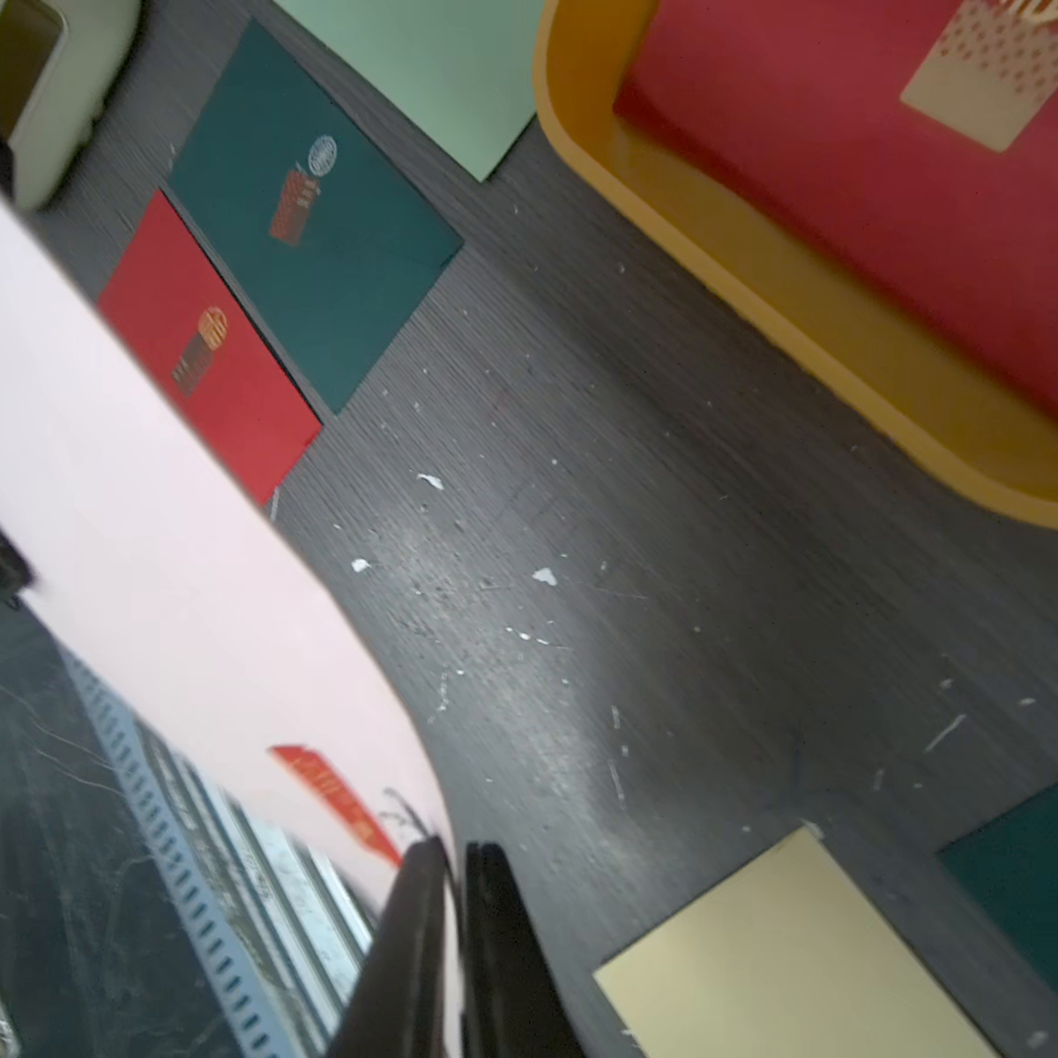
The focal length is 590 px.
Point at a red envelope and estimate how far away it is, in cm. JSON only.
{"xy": [172, 310], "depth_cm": 40.6}
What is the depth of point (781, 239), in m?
0.230
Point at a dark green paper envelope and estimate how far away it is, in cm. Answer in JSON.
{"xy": [336, 292], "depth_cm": 33.8}
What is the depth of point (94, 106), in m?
0.437
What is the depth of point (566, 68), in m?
0.223
